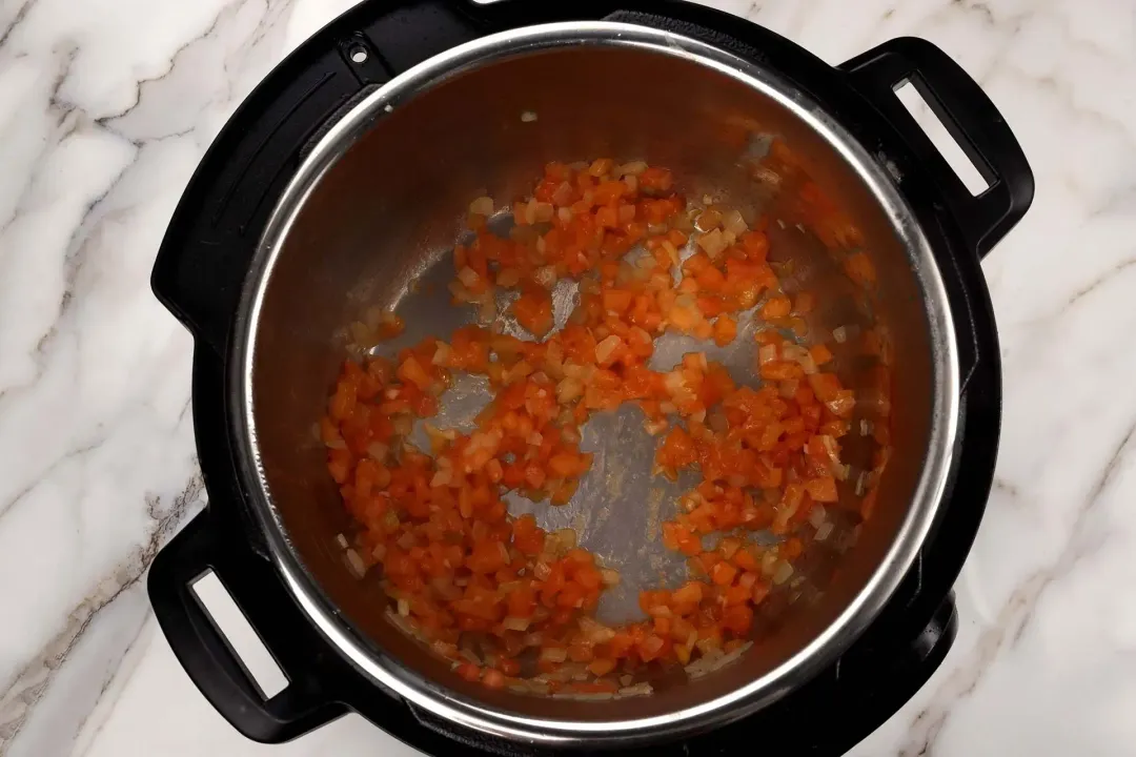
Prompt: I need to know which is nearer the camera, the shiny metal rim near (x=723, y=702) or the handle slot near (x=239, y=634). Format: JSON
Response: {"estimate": "shiny metal rim"}

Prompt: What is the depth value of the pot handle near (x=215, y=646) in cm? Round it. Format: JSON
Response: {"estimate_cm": 36}

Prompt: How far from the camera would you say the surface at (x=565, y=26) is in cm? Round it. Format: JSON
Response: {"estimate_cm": 37}

